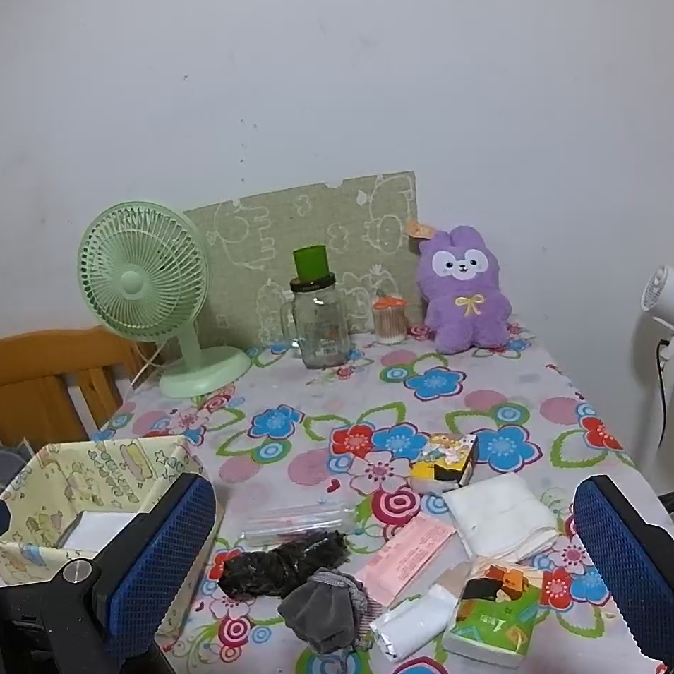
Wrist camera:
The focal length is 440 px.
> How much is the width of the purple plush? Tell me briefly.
Close to 0.122 m.
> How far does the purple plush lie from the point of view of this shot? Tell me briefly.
0.677 m.
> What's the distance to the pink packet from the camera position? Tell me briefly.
It's roughly 0.330 m from the lens.
